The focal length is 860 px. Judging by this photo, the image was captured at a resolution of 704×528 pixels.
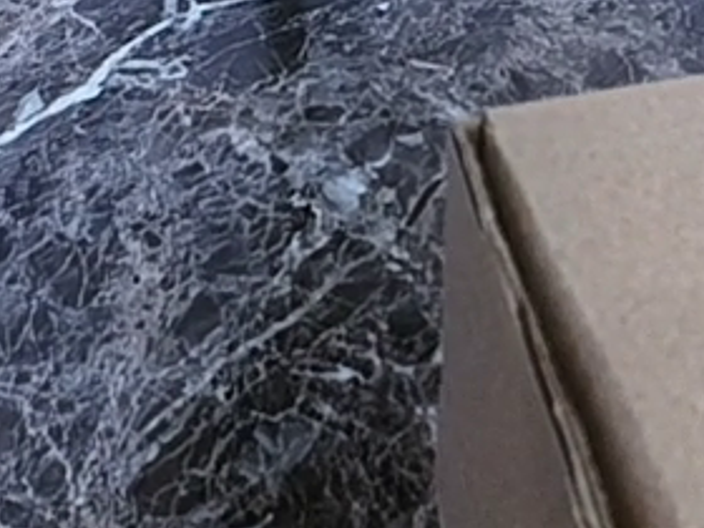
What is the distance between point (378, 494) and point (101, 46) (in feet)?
0.524

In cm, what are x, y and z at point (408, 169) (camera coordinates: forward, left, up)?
(21.0, -1.4, 2.3)

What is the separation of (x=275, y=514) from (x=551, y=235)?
0.101m

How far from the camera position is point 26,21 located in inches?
10.11

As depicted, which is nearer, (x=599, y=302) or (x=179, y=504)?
(x=599, y=302)

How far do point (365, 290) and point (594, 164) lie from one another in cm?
11.2

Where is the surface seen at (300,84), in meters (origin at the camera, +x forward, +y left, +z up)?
(0.232, 0.014, 0.049)

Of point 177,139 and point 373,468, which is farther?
point 177,139

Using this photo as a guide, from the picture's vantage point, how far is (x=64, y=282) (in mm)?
191

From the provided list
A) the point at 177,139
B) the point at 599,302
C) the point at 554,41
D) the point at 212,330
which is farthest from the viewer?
the point at 554,41

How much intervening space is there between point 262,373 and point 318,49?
10.8 centimetres

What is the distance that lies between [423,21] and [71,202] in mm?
116

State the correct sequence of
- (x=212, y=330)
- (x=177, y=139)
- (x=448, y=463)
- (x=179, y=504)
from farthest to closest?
(x=177, y=139)
(x=212, y=330)
(x=179, y=504)
(x=448, y=463)

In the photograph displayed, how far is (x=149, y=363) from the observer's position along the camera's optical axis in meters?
0.177

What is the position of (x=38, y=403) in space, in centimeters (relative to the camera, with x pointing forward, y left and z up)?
(17.1, 6.5, -3.0)

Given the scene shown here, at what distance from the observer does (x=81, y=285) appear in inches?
7.50

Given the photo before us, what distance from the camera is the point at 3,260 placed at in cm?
19.6

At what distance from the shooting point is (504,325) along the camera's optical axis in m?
0.075

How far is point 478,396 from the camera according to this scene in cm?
9.4

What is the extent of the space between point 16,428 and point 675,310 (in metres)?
0.142

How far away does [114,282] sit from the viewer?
0.626ft

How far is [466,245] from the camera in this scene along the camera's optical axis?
0.288ft

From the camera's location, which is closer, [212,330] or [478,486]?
[478,486]
